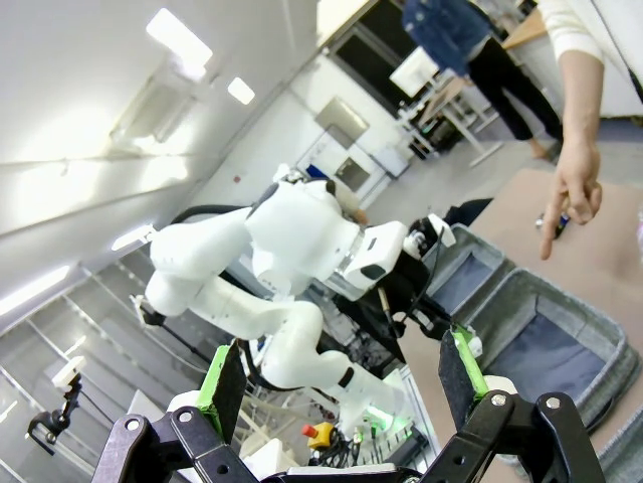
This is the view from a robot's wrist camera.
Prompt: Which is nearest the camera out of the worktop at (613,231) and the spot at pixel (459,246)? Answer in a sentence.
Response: I'd say the worktop at (613,231).

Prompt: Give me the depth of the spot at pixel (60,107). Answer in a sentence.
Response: The spot at pixel (60,107) sits about 1.68 m away.

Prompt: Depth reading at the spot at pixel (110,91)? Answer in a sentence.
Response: It's about 2.03 m away.

